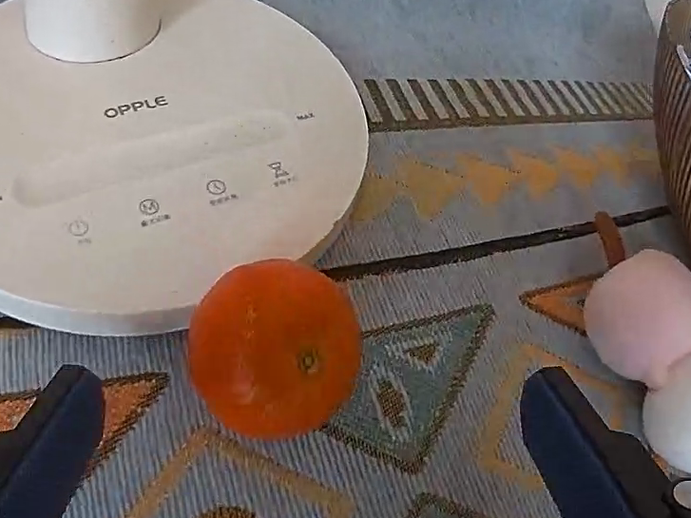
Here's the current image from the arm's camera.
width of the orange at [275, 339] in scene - 37 mm
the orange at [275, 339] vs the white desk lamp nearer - the orange
